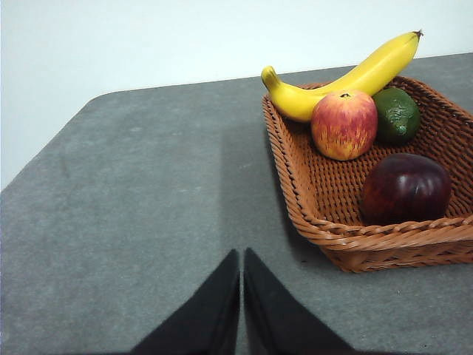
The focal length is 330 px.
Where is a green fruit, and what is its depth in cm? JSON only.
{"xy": [397, 111], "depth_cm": 35.8}
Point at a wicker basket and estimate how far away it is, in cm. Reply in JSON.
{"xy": [321, 186], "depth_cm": 33.6}
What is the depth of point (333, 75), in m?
0.663
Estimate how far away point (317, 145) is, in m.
0.374
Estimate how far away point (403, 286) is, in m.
0.243
